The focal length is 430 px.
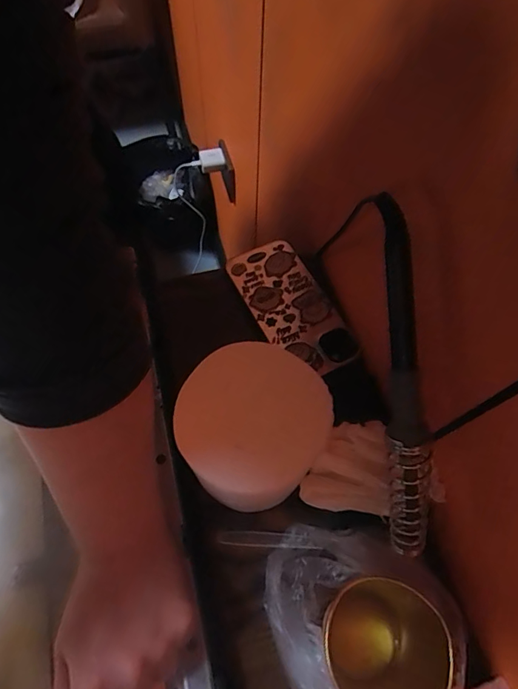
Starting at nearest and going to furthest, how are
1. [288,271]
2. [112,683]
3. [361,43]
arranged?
1. [112,683]
2. [361,43]
3. [288,271]

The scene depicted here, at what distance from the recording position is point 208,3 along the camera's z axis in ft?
2.440

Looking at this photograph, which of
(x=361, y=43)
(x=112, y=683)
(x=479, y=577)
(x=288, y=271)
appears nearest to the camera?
(x=112, y=683)

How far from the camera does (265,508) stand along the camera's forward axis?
32.7 centimetres

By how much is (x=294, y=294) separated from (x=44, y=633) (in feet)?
1.032

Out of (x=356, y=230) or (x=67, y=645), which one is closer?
(x=67, y=645)

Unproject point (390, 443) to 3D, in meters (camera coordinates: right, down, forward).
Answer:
(0.078, 0.059, 0.256)

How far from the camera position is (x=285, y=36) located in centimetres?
49.5

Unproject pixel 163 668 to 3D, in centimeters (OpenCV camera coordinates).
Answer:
(-5.5, 18.7, 25.2)

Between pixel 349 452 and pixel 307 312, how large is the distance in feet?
0.453

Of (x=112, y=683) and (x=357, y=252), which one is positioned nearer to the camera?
(x=112, y=683)

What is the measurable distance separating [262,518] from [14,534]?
176 mm

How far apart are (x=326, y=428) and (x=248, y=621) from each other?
0.155 meters

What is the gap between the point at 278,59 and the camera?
536mm

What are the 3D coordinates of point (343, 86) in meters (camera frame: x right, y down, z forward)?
(0.081, -0.248, 0.413)

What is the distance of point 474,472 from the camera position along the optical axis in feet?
0.877

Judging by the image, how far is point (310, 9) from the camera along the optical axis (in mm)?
409

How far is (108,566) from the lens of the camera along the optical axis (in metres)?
0.256

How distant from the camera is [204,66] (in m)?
0.923

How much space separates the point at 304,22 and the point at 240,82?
414mm

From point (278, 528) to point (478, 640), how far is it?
0.153m

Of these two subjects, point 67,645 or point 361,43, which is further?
point 361,43

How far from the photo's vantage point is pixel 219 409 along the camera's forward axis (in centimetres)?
26.5
